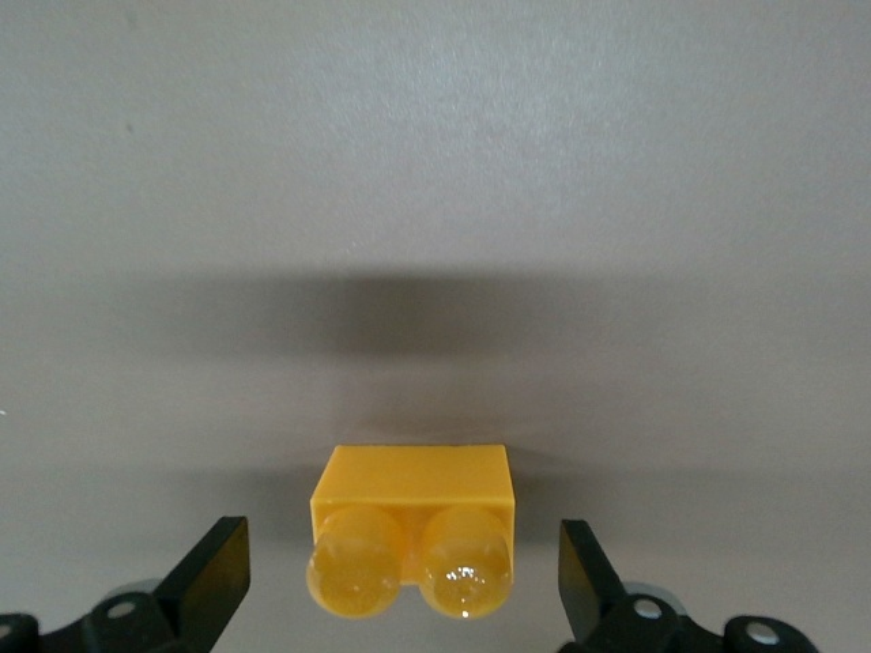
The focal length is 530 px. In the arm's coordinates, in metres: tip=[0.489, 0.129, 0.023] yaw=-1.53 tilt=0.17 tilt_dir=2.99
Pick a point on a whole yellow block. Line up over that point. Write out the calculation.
Whole yellow block: pixel (413, 529)
Going straight down, the gripper lands at: (406, 531)
Offset right in the picture: about 0.003 m
Offset up in the picture: about 0.005 m
Picture right, in the arm's axes = (cos(yaw), sin(yaw)) = (cos(-1.53), sin(-1.53)) = (0.041, -0.999)
Picture up, in the arm's axes = (-sin(yaw), cos(yaw)) = (0.999, 0.041)
Move = offset right * picture right + offset up * picture up = 0.003 * (0.041, -0.999) + 0.005 * (0.999, 0.041) = (0.005, -0.003) m
Target = tip + move = (0.489, 0.129) + (0.005, -0.003) = (0.494, 0.126) m
Distance to move = sqrt(0.005^2 + (-0.003)^2) = 0.006 m
Already lined up (within 0.02 m)? 0.006 < 0.02, so yes
